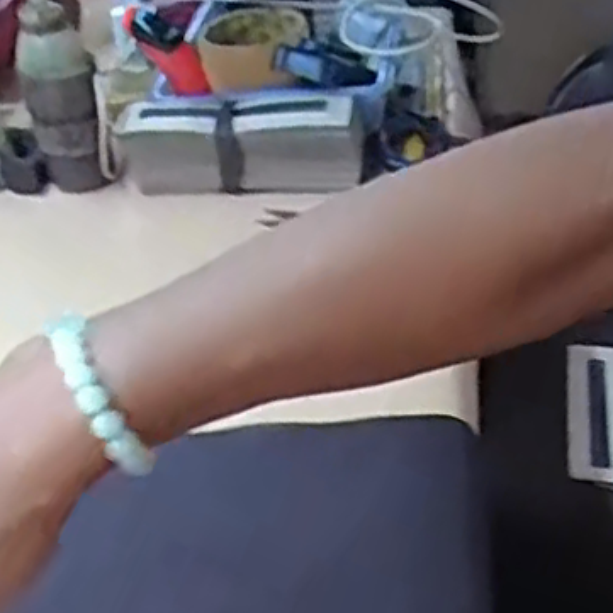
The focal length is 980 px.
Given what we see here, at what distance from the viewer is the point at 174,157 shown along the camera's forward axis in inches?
27.55

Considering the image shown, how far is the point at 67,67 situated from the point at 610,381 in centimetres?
40.7

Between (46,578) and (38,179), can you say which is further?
(38,179)

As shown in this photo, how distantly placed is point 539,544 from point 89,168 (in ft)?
1.317

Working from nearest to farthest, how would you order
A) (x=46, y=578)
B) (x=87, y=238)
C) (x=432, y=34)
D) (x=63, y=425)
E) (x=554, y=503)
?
(x=63, y=425) → (x=46, y=578) → (x=554, y=503) → (x=87, y=238) → (x=432, y=34)

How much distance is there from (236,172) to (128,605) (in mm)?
350

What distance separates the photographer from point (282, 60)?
67.9 centimetres

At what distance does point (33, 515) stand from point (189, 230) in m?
0.408

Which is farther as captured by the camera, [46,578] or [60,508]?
[46,578]

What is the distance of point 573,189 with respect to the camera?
0.279 metres

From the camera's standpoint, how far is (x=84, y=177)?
716 mm

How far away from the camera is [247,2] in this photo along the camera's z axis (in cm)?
79.0

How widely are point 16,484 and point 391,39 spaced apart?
594 millimetres

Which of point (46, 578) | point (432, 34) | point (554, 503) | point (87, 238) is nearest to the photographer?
point (46, 578)

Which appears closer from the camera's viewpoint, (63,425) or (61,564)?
(63,425)

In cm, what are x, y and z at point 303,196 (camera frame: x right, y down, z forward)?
(-0.1, -7.6, 68.3)

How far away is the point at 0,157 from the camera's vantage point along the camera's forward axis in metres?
0.728

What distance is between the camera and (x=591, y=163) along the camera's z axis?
28.1cm

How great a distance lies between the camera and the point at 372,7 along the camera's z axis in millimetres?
794

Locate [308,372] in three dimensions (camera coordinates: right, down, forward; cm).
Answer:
(0.1, 1.9, 28.5)

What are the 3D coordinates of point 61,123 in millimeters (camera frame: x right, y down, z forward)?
(-164, -124, 695)

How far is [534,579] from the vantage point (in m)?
0.640

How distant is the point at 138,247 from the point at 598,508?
34.4cm
